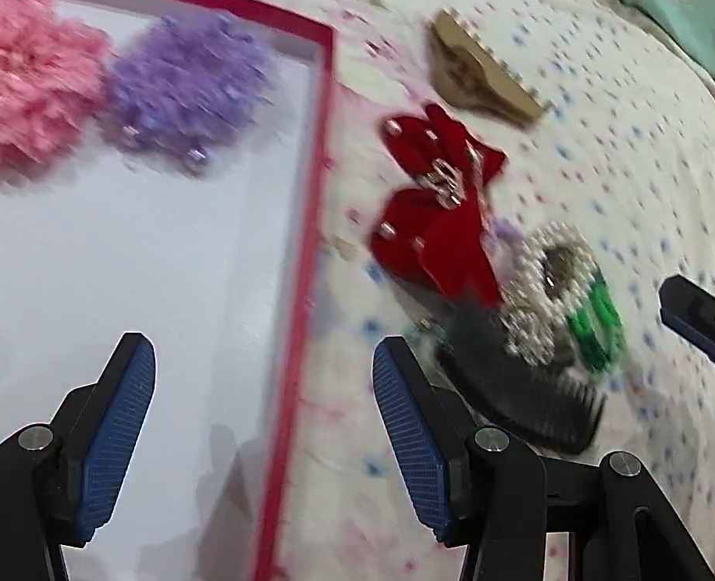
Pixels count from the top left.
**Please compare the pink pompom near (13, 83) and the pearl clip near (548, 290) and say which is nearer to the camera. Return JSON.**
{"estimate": "pink pompom"}

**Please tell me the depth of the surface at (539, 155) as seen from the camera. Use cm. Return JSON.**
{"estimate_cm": 33.3}

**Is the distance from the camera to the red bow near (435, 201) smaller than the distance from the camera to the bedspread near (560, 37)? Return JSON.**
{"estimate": true}

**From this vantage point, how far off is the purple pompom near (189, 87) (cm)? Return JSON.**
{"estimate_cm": 19.0}

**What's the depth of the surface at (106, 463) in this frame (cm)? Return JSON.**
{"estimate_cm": 7.6}

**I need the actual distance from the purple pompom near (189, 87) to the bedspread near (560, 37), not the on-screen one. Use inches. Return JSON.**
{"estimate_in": 15.6}

